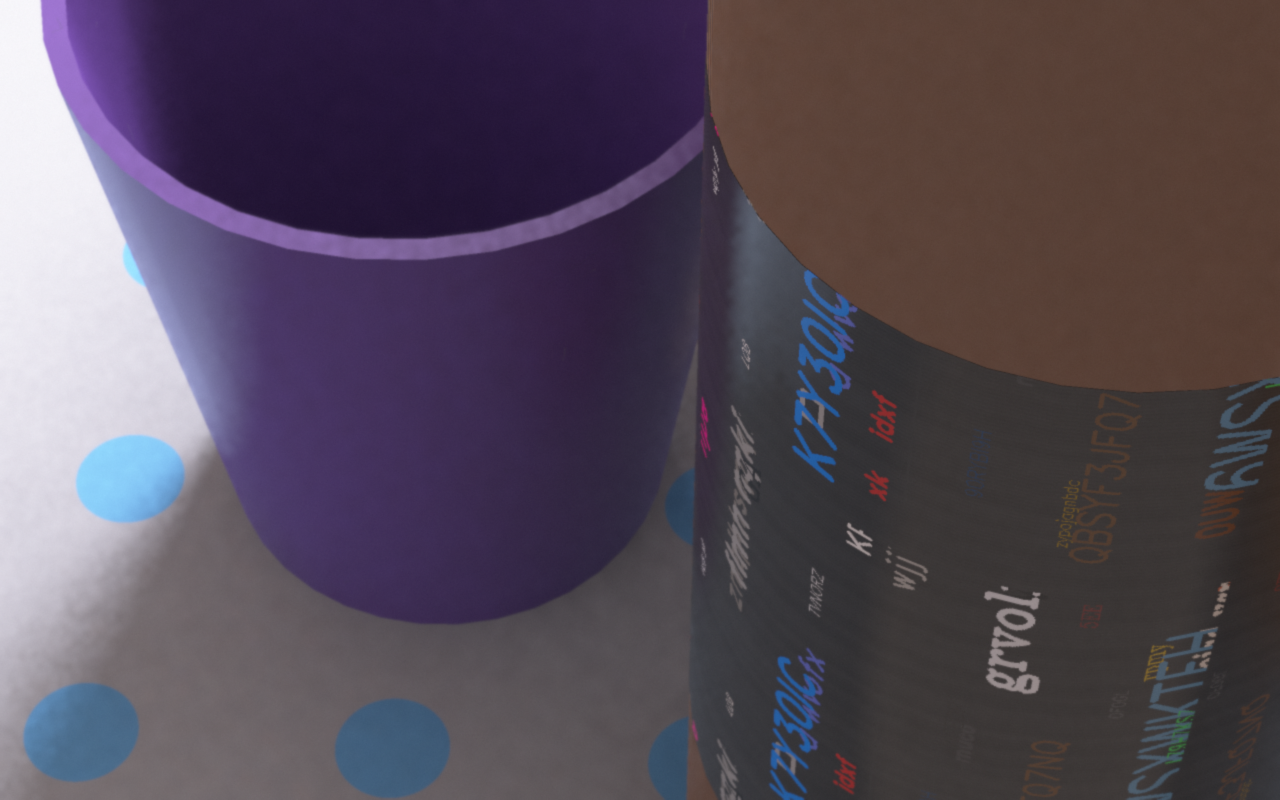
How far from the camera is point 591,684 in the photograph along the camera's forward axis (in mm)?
427

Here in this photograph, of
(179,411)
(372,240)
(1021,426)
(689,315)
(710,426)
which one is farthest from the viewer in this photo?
(179,411)

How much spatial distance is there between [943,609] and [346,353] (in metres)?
0.096

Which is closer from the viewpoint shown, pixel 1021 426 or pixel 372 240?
pixel 1021 426

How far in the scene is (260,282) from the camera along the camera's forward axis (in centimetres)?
35.9

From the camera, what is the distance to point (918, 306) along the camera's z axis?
0.882 ft

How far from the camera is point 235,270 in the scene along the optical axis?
35.9 cm

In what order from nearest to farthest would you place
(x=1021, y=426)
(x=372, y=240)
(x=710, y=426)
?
(x=1021, y=426) < (x=710, y=426) < (x=372, y=240)

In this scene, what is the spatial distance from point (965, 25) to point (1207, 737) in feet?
0.349

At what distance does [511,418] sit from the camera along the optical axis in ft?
1.262

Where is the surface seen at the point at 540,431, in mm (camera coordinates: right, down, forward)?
(-12, 4, 390)

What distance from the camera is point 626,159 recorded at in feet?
1.425

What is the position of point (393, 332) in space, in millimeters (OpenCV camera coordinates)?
(-29, -8, 363)

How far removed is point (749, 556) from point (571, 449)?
0.079m

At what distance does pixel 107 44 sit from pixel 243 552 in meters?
0.084

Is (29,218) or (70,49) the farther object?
(29,218)

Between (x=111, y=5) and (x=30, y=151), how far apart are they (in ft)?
0.328

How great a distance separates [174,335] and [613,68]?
7.4cm

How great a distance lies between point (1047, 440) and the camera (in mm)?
276

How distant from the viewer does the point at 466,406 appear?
1.245 feet

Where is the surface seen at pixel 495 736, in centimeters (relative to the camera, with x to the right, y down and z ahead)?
(-2.0, 4.6, 42.2)

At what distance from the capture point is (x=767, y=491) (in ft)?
1.016

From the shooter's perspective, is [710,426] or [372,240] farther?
[372,240]
